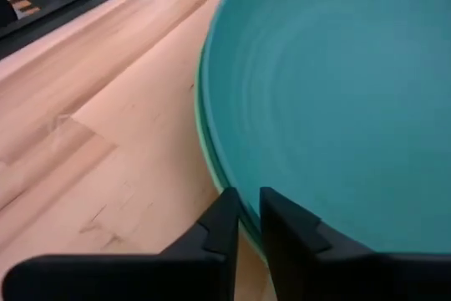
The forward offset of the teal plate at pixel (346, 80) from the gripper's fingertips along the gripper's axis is 80 mm.
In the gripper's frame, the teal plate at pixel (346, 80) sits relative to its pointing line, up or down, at 38 mm up.
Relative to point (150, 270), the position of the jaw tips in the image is higher.
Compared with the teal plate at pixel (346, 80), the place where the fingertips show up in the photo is lower.
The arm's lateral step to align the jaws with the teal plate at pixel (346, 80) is 68 mm to the right.
